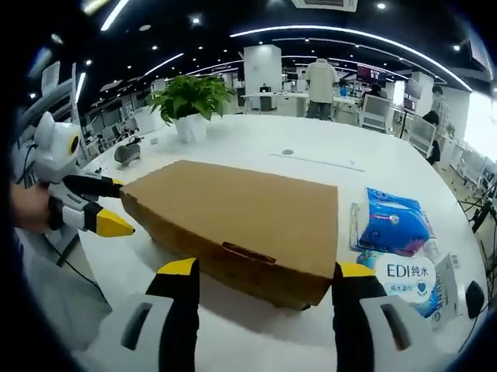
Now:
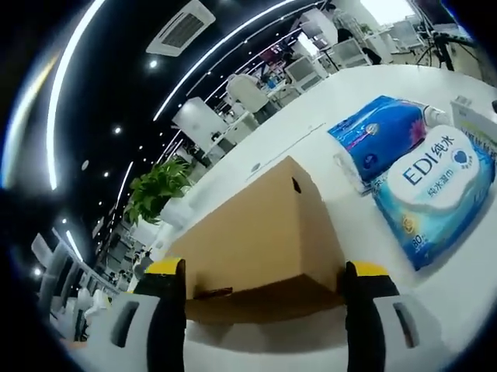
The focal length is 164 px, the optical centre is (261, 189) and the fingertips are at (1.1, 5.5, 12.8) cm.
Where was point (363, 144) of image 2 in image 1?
[382, 223]
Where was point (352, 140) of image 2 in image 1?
[377, 213]
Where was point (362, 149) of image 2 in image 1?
[379, 225]
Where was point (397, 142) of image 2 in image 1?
[398, 239]
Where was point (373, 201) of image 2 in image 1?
[356, 261]
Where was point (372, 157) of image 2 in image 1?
[377, 234]
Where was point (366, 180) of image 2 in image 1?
[360, 242]
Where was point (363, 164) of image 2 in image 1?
[369, 233]
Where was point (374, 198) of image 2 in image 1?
[359, 260]
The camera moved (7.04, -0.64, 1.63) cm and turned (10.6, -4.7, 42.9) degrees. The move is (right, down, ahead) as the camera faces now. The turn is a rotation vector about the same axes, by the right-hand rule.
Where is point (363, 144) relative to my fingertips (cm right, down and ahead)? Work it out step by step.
Match in image 1: (382, 223)
Lens distortion: too large to triangulate
Depth by eye ≈ 16.1 cm
Right of the camera ≈ 12.1 cm
Down from the camera ≈ -5.3 cm
Offset = (right, down, depth) − fingertips = (12.1, -5.3, 16.1) − (1.1, 5.5, 12.8) = (11.0, -10.8, 3.3) cm
Between the fingers? no
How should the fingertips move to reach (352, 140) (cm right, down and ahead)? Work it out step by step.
Match in image 1: (377, 213)
Lens distortion: too large to triangulate
Depth by eye ≈ 17.4 cm
Right of the camera ≈ 11.2 cm
Down from the camera ≈ -6.1 cm
Offset = (right, down, depth) − fingertips = (11.2, -6.1, 17.4) − (1.1, 5.5, 12.8) = (10.1, -11.6, 4.6) cm
Between the fingers? no
